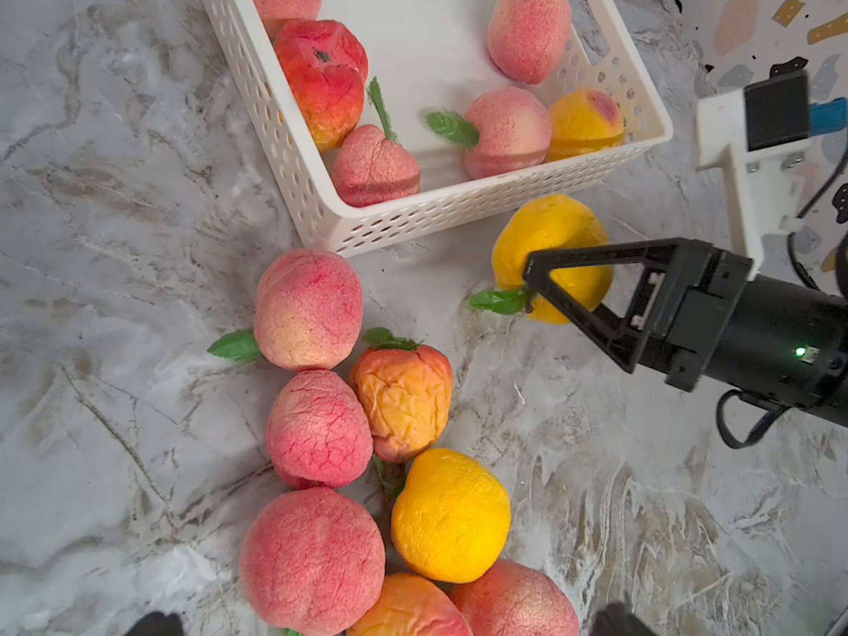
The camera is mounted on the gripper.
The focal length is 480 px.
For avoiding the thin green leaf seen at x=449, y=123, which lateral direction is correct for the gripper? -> Left
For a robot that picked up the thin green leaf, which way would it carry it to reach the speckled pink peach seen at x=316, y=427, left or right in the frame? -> Left
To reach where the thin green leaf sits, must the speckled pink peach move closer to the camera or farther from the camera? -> Farther
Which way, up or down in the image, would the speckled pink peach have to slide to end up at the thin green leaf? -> Up
